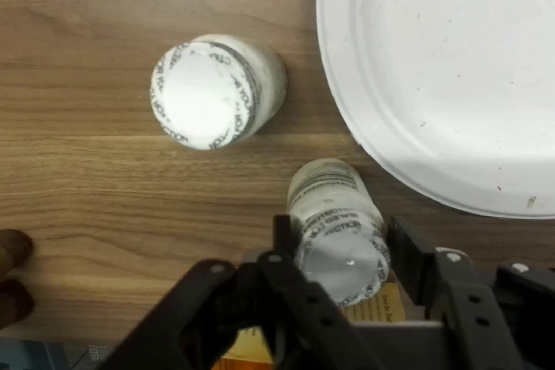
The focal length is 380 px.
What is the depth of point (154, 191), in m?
0.251
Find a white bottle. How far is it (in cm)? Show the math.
Pixel: (344, 256)
Opposite edges: (298, 239), (382, 223)
Size in the image = sqrt((382 - 298)**2 + (239 - 223)**2) = 86 px
Actual size ~ 3.7 cm
Distance from the camera = focal length * actual size / size in the image = 380 * 3.7 / 86 = 16.3 cm
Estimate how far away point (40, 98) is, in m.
0.243
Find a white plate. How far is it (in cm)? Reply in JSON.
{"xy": [464, 76], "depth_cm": 19.7}
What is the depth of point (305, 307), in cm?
9.3
